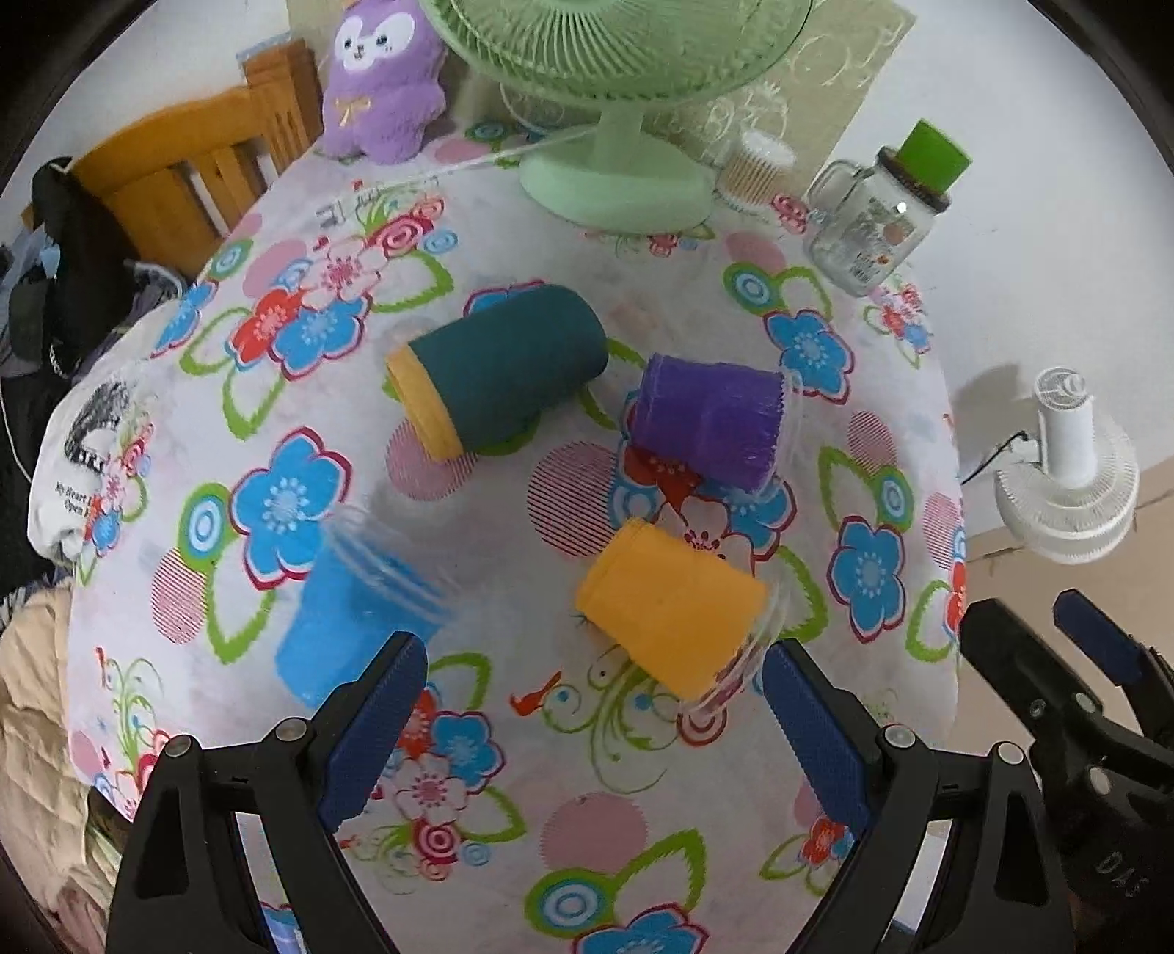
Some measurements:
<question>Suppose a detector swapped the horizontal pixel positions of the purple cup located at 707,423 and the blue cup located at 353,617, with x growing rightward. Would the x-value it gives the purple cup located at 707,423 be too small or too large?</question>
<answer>too small</answer>
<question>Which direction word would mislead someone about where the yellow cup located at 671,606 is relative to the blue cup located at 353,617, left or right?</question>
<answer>left</answer>
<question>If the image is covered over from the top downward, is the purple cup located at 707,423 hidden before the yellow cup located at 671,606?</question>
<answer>yes</answer>
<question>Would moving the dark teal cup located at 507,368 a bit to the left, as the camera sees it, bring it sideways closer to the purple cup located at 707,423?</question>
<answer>no</answer>
